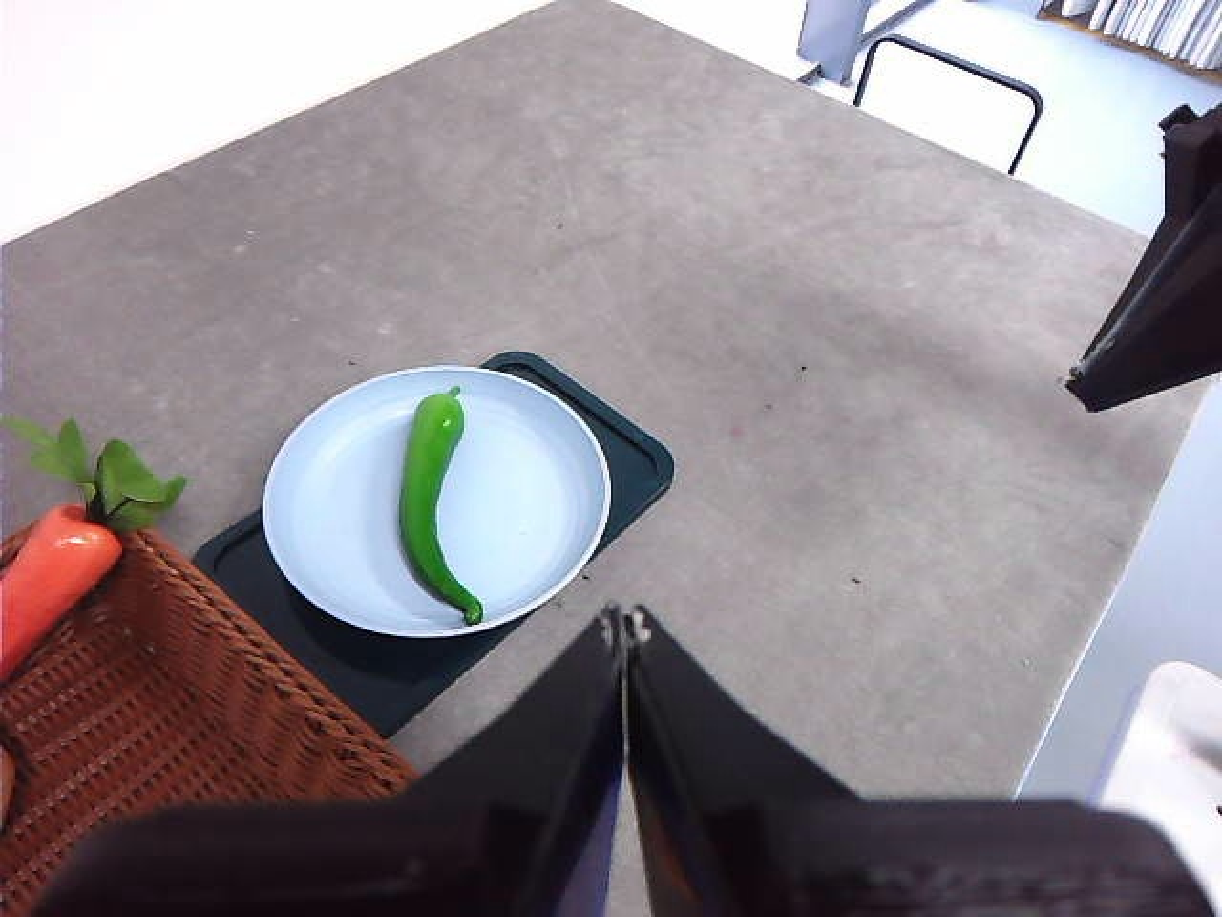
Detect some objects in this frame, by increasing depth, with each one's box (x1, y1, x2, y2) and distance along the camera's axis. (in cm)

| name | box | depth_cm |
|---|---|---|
| orange carrot | [0, 504, 122, 682] | 40.4 |
| brown woven basket | [0, 533, 414, 917] | 43.9 |
| black tray | [195, 352, 674, 736] | 45.9 |
| white plate | [263, 367, 611, 638] | 54.0 |
| green chili pepper | [399, 386, 483, 625] | 54.1 |

